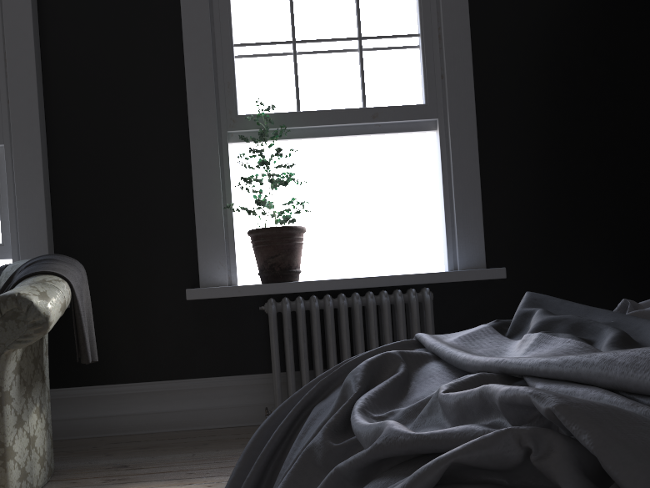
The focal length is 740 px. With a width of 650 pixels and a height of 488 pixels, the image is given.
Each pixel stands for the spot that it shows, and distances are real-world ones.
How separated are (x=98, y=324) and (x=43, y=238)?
2.12 ft

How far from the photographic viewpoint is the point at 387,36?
4.90m

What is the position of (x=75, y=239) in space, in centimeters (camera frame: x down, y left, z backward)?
(-3, 162, -473)

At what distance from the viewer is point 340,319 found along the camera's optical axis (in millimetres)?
4573

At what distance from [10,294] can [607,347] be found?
2425mm

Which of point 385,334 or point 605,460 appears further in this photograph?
point 385,334

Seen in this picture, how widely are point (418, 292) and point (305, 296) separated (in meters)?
0.75

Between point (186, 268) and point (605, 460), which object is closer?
point (605, 460)

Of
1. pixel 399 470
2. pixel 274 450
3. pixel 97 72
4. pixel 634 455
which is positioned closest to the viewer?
pixel 634 455

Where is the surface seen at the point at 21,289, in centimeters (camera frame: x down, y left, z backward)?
(19, 132, -315)

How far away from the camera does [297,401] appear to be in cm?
222

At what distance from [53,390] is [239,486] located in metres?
2.95

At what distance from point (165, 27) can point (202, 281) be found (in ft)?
5.50

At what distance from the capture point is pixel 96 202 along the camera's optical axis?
187 inches

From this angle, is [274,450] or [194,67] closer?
[274,450]

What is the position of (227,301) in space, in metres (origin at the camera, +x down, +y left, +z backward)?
(0.38, 0.63, -4.79)

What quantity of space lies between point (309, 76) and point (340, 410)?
11.8 feet

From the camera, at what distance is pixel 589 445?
0.82 metres

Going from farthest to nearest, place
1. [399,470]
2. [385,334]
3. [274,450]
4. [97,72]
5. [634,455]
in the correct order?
[97,72], [385,334], [274,450], [399,470], [634,455]

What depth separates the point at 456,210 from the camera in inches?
190

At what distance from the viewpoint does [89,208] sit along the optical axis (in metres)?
4.75

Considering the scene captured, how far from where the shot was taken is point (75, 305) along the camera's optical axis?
3409mm

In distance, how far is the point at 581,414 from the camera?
0.85 m
